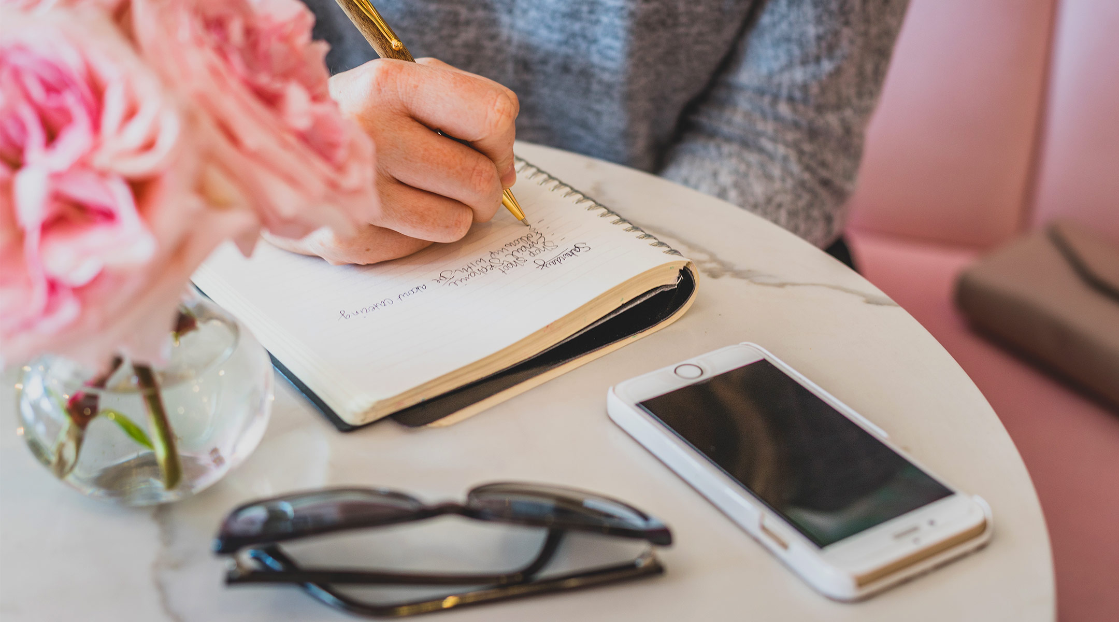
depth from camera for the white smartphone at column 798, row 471 Roughly 14.9 in
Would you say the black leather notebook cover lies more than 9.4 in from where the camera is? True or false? True
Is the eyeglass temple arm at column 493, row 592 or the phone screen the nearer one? The eyeglass temple arm
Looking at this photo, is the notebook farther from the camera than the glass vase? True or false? True
